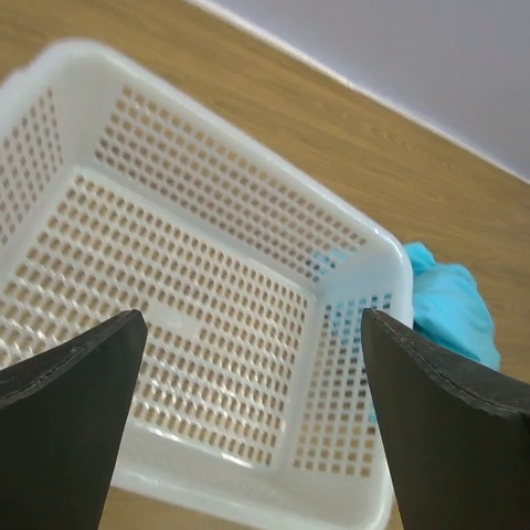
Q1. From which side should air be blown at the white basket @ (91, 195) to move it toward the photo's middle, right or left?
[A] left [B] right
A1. A

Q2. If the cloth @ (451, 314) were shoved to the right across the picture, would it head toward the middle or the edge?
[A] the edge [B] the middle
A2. A

